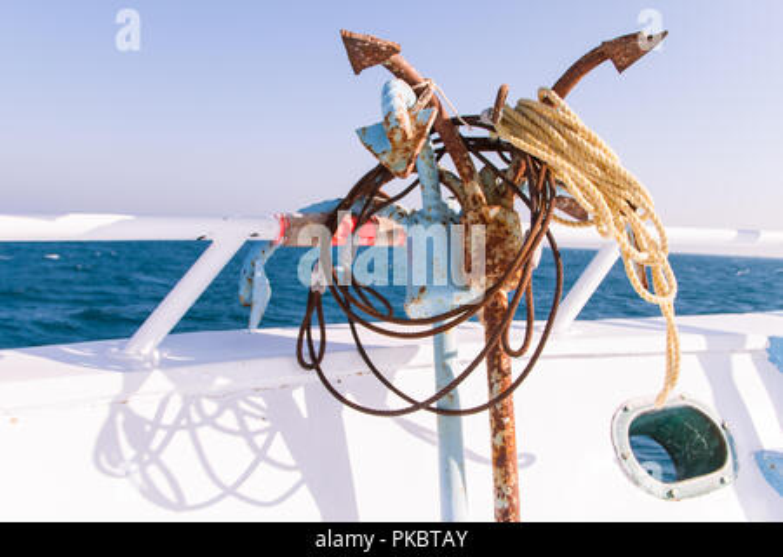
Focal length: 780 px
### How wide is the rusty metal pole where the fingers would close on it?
5 cm

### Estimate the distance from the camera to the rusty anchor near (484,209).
145 cm

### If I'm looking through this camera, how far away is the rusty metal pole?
153 cm

